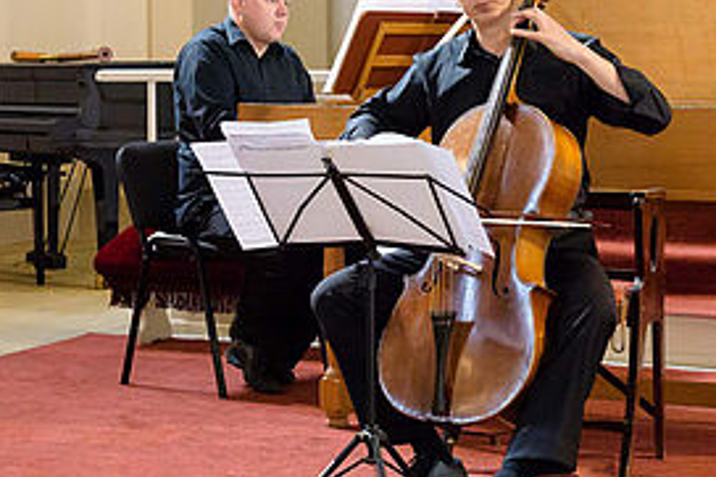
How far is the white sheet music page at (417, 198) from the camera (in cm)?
312.5
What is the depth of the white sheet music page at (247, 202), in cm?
322.9
